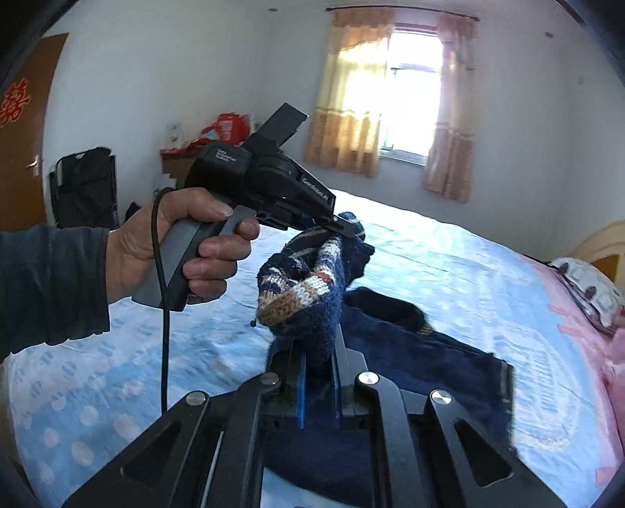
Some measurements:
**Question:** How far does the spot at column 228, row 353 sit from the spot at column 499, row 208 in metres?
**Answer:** 2.163

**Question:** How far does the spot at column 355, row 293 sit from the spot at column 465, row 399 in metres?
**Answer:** 0.230

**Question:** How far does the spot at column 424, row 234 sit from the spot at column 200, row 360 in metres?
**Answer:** 0.852

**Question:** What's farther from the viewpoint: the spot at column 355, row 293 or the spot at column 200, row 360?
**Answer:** spot at column 355, row 293

